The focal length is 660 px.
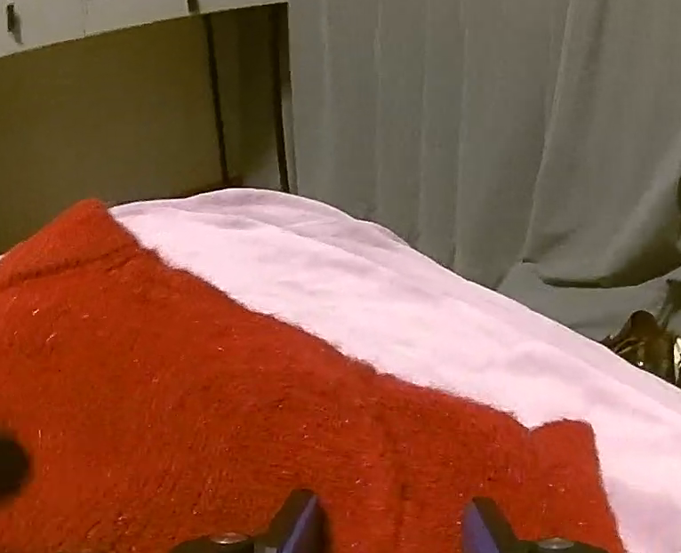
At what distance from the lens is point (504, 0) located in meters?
0.964

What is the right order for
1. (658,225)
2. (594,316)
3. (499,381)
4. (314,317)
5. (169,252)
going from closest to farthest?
(499,381)
(314,317)
(169,252)
(658,225)
(594,316)

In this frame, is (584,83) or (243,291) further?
(584,83)

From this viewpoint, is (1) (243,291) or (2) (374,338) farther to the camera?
(1) (243,291)

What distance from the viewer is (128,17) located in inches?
48.23

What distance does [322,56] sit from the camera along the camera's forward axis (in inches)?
54.27

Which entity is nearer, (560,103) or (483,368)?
(483,368)

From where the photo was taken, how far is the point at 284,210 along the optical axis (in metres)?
0.465

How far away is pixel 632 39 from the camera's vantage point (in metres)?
0.813

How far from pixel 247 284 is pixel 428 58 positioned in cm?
90.1

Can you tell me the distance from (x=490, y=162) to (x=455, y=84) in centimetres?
15.0

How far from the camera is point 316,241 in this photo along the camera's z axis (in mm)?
407

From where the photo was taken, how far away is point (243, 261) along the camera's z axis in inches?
14.96

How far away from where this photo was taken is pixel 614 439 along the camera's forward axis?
23.7cm

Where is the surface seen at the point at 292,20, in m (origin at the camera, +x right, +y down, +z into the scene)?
(-0.113, -0.578, 1.423)

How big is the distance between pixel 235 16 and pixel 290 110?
1.191ft

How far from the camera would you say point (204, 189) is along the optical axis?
74.17 inches

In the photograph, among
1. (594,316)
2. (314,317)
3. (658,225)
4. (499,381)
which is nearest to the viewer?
(499,381)

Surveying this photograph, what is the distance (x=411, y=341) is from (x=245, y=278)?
4.18 inches

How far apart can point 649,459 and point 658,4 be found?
756 millimetres

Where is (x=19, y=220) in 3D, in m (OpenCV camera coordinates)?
(-0.810, -0.161, 1.539)

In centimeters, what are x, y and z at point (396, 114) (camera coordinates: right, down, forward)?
(10.4, -31.1, 124.3)

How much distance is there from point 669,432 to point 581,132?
0.778 meters
